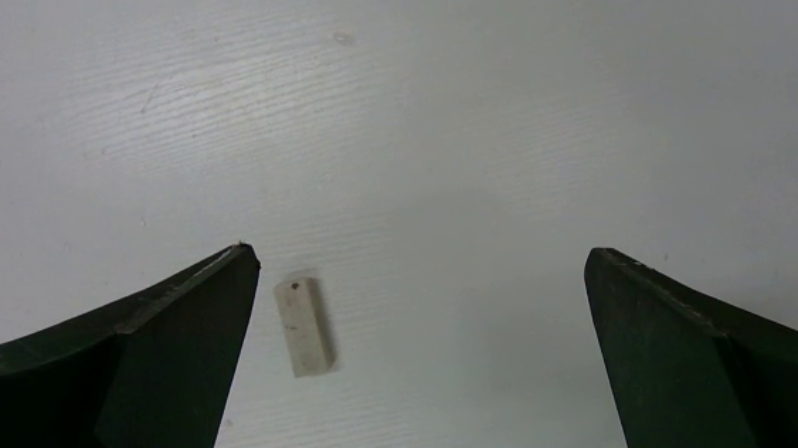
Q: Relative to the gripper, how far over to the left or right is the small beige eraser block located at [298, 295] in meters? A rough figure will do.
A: Left by 0.07 m.
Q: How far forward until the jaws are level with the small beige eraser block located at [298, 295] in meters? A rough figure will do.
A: 0.07 m.
